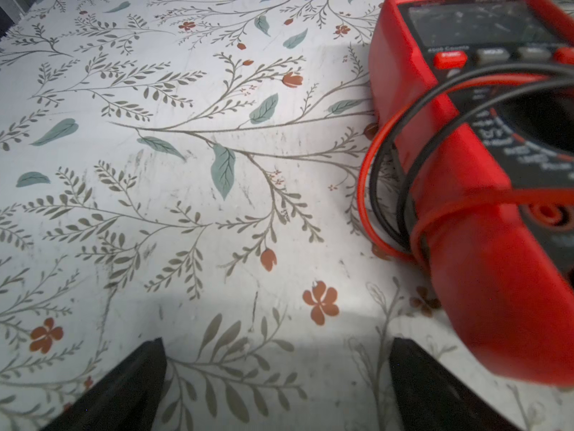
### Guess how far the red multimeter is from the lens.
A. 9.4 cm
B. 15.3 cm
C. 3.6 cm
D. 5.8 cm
D. 5.8 cm

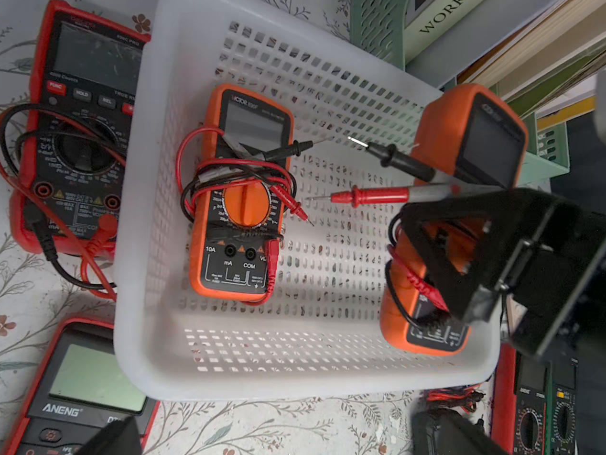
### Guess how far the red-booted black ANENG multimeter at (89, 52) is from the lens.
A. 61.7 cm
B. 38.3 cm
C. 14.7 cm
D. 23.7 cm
D. 23.7 cm

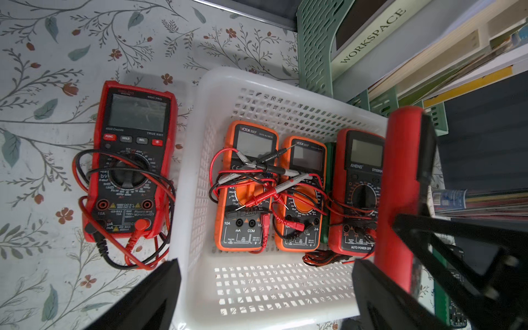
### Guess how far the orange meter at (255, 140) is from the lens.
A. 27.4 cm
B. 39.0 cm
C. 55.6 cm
A. 27.4 cm

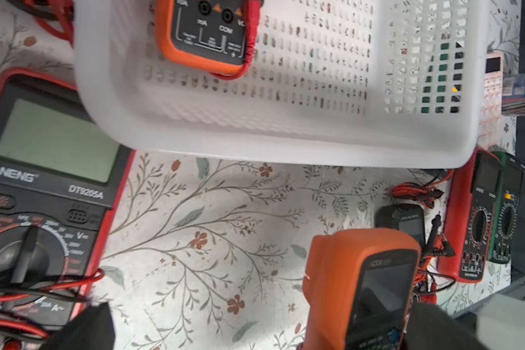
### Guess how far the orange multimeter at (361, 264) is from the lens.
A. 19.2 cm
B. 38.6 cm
A. 19.2 cm

